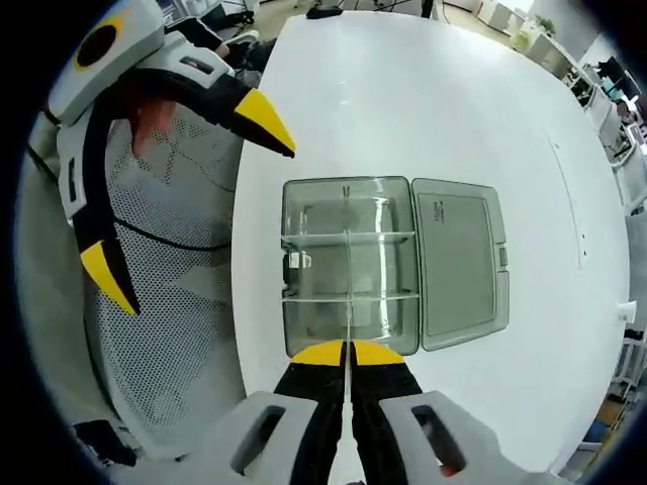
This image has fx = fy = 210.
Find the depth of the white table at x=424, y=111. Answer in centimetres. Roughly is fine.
25 centimetres

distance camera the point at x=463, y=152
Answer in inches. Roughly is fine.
9 inches

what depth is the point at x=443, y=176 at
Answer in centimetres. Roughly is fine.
23 centimetres

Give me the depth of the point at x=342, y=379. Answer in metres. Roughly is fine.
0.07 metres

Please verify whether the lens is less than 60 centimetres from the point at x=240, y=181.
yes

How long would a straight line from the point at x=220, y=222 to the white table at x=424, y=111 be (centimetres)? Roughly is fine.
32 centimetres

